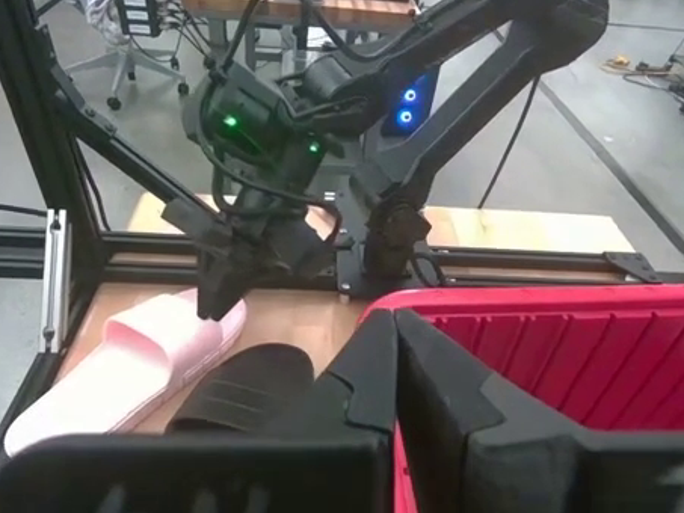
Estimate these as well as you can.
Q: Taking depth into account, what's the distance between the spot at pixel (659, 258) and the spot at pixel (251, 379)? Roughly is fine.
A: The Euclidean distance from the spot at pixel (659, 258) to the spot at pixel (251, 379) measures 2.2 m.
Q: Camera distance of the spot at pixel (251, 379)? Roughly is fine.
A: The range from the camera to the spot at pixel (251, 379) is 0.5 m.
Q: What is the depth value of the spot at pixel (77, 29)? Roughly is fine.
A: Relative to the camera, the spot at pixel (77, 29) sits at a depth of 3.2 m.
